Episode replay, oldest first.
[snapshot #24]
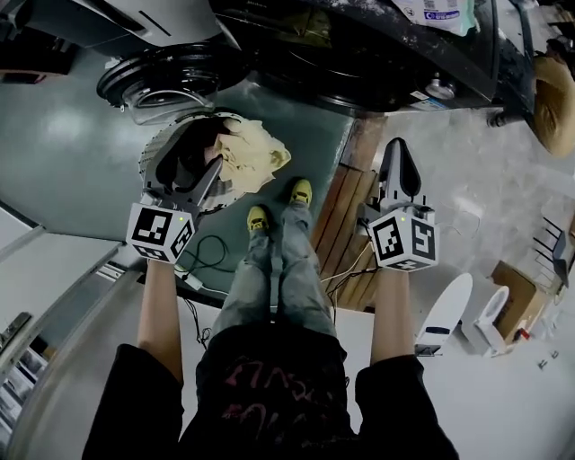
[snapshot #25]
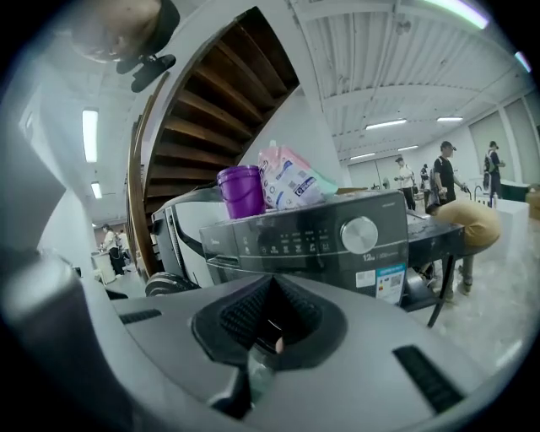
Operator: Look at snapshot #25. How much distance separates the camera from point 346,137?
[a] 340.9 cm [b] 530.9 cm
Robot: a
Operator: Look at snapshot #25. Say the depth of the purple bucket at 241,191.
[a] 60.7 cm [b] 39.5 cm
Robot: b
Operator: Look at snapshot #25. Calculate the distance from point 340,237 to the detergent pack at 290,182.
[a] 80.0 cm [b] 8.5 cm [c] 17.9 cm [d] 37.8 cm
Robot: c
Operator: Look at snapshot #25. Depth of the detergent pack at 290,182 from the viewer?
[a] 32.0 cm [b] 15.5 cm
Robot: a
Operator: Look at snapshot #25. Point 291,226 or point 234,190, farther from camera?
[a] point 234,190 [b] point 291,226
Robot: a
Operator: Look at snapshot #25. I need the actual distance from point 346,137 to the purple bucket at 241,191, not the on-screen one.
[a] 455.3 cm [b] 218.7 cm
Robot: a
